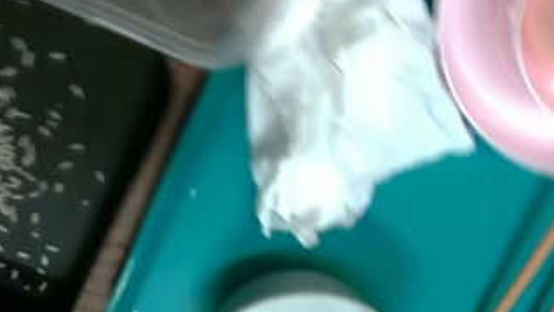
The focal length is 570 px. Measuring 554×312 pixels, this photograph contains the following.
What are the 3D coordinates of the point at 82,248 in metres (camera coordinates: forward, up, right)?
(0.318, -0.053, -0.111)

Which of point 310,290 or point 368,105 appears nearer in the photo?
point 368,105

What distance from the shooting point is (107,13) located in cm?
19.0

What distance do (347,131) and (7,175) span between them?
0.183 meters

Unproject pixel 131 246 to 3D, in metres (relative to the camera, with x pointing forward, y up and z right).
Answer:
(0.321, -0.052, -0.084)

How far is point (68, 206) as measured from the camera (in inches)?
12.16

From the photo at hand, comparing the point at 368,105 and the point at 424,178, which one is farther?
the point at 424,178

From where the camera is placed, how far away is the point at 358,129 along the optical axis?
291 mm

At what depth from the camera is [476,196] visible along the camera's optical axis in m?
0.333

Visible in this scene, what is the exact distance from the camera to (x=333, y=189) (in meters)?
0.294

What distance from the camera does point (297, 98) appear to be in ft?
0.916

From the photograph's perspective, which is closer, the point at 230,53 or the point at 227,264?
the point at 230,53

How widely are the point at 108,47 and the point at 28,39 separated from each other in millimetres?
40

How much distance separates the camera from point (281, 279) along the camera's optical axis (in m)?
0.324

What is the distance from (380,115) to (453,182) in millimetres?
69

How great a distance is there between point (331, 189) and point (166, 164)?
90 millimetres

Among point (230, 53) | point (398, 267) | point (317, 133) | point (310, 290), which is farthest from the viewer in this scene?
point (398, 267)

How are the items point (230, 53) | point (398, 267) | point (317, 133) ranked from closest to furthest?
1. point (230, 53)
2. point (317, 133)
3. point (398, 267)

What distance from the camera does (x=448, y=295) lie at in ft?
1.157

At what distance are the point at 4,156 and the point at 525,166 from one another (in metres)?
0.289

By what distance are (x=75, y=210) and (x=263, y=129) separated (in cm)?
11.5

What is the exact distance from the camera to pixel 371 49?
0.909ft

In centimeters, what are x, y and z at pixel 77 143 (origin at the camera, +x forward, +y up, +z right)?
(29.8, 0.7, -10.7)
